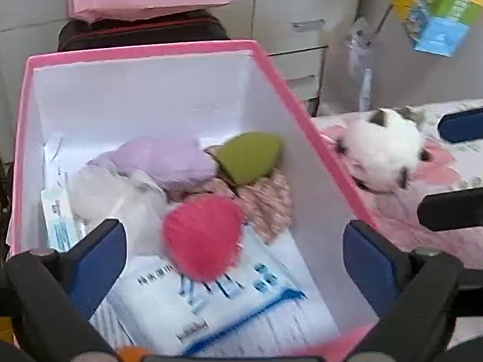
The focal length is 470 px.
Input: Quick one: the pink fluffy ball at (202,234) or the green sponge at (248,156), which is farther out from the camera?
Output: green sponge
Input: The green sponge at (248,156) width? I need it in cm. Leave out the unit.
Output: 4.0
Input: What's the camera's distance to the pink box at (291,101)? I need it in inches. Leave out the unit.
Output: 14.2
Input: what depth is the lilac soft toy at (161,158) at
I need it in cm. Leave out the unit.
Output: 35.9
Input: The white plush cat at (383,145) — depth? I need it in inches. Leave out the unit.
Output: 16.0
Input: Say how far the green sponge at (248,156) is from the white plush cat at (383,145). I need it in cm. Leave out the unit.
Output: 12.7
